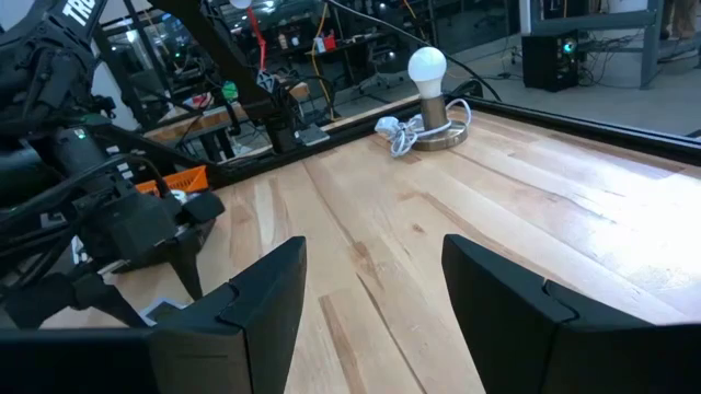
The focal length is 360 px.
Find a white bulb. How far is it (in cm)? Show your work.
Location: (427, 61)
Edges: (427, 47), (427, 97)
Apparent span = 97 - 47 = 50 px
Actual span ≈ 8.0 cm
Depth = focal length * actual span / apparent span = 360 * 8.0 / 50 = 57.6 cm
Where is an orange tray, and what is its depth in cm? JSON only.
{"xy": [195, 180], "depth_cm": 59.0}
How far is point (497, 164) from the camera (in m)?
0.480
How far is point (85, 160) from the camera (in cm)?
30.0
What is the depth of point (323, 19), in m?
3.680
